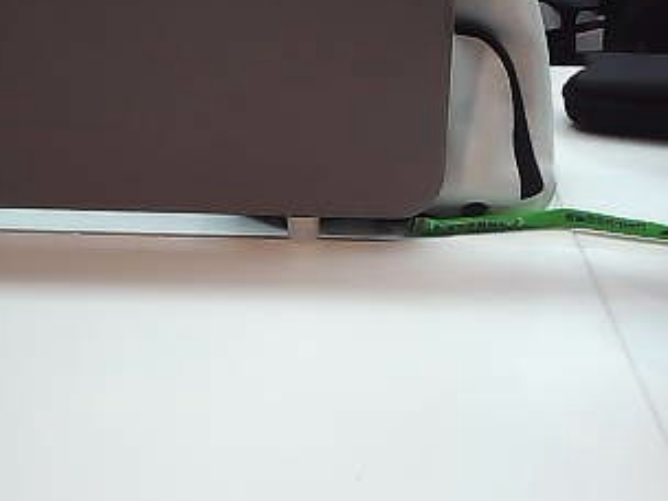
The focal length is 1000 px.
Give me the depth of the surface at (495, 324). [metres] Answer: 0.598 m.
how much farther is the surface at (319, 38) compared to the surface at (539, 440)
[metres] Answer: 0.194 m.
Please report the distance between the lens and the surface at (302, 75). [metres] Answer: 0.677 m.
